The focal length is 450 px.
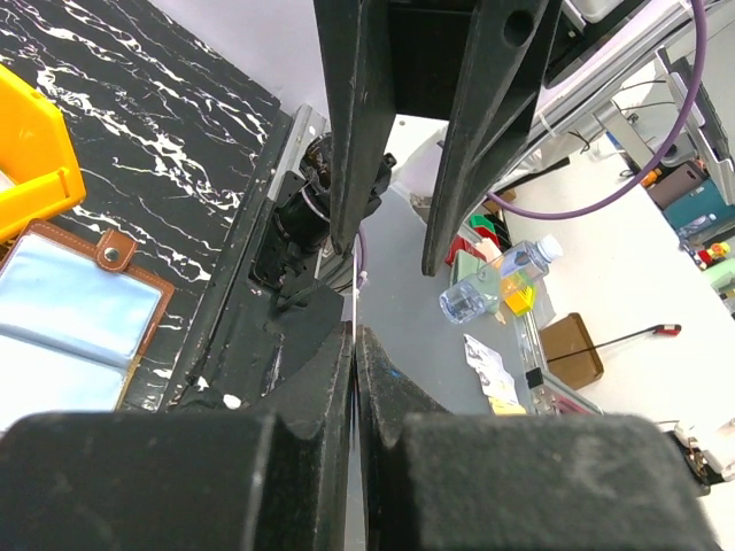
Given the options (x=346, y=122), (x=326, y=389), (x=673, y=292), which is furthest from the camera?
(x=673, y=292)

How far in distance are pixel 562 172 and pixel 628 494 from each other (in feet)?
11.942

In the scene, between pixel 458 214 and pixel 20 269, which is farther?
pixel 20 269

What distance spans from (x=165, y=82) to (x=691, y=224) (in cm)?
260.9

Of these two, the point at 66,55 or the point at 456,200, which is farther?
the point at 66,55

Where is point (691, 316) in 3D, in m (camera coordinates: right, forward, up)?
(1.577, 2.105, -0.175)

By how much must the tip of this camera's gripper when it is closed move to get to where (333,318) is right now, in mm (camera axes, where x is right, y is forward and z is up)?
(-26, 353, -25)

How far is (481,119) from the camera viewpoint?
0.451 feet

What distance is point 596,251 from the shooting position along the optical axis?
2.678 metres

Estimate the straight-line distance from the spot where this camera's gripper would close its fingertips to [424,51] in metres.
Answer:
0.111

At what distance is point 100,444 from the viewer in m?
0.032

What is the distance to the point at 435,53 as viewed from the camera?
0.563 feet

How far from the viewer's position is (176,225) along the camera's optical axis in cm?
42.5

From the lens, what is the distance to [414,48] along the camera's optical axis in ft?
0.564

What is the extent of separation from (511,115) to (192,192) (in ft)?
1.236

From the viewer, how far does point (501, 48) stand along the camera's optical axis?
128 mm

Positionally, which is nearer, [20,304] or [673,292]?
[20,304]

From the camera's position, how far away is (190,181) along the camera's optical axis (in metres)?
0.468

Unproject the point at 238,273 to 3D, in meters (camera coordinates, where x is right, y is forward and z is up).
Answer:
(-0.120, 0.448, 0.006)

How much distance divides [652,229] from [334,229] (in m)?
2.827

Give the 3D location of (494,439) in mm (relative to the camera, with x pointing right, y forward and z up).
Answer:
(10, 33, -12)

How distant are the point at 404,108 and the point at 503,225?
352.4cm

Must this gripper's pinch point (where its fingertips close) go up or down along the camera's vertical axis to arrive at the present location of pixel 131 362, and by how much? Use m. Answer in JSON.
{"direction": "down", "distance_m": 0.041}

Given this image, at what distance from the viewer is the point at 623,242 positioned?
2.564 meters

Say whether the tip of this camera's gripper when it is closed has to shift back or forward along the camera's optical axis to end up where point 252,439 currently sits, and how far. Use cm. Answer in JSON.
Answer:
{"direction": "back", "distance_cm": 11.7}

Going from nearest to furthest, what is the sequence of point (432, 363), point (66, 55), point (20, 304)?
1. point (20, 304)
2. point (66, 55)
3. point (432, 363)

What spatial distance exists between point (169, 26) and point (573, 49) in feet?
1.652
